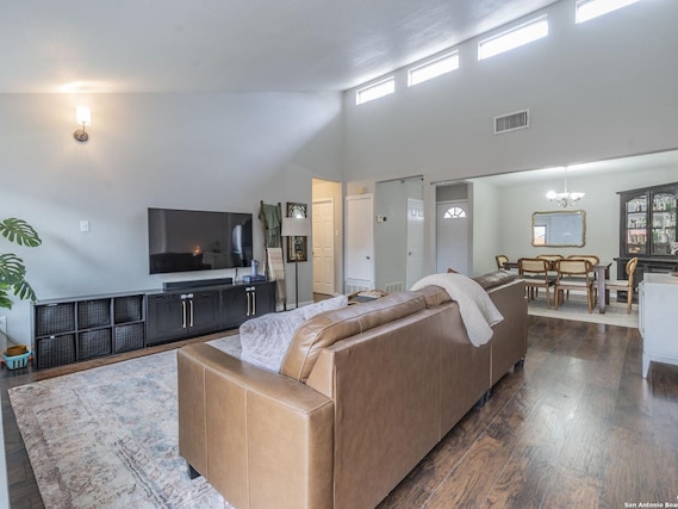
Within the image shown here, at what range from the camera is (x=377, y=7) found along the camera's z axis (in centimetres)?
358

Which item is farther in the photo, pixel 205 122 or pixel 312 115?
pixel 312 115

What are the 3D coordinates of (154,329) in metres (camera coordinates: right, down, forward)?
(-2.00, 0.82, 3.82)

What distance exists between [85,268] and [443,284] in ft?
12.4

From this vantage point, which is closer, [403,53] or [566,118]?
[566,118]

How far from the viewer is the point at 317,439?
1.07m

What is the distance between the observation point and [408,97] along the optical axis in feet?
19.1

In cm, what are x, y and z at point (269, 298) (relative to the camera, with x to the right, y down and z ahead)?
(-96, 62, 487)

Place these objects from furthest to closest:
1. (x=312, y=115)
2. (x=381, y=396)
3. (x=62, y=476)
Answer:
(x=312, y=115), (x=62, y=476), (x=381, y=396)

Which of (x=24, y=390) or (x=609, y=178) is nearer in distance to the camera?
(x=24, y=390)

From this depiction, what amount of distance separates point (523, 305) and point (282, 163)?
4178 mm

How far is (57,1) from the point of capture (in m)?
2.07

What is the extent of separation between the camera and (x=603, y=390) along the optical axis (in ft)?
8.41

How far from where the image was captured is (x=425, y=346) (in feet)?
5.36

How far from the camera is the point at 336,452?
1.15 m

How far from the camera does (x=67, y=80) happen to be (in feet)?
10.8

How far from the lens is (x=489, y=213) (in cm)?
795

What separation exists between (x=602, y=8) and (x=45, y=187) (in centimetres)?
648

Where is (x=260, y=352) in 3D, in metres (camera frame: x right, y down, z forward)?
(-0.32, 0.40, 1.42)

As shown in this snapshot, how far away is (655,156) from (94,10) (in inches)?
279

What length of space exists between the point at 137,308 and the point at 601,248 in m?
8.26

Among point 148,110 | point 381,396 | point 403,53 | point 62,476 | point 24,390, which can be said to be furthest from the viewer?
point 403,53

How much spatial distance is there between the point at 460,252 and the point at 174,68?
6223 mm
